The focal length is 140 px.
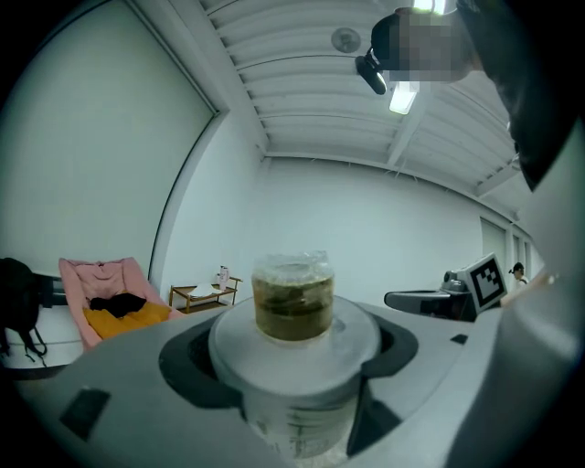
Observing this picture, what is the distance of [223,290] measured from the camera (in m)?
1.40

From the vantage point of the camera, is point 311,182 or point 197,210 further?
point 311,182

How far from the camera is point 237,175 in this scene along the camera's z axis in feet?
5.58

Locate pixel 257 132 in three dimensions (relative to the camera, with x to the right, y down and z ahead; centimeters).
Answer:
(-52.4, -153.1, 174.3)

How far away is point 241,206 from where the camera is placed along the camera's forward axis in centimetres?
194.5

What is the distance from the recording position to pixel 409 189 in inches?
70.94

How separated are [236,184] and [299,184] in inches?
37.59

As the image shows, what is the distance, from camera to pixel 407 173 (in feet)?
5.58

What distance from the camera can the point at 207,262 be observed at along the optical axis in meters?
1.42

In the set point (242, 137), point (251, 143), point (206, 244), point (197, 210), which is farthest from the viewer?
point (251, 143)

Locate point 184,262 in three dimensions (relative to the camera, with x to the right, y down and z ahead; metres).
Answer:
(-1.044, 0.273, 1.117)

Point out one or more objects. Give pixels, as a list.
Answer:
- container [293,305]

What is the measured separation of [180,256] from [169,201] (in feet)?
1.76

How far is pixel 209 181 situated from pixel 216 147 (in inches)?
15.10

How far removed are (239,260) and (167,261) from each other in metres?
1.10

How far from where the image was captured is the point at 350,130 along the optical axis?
61.38 inches

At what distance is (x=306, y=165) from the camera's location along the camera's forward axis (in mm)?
2158

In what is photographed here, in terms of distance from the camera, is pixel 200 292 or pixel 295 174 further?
pixel 295 174
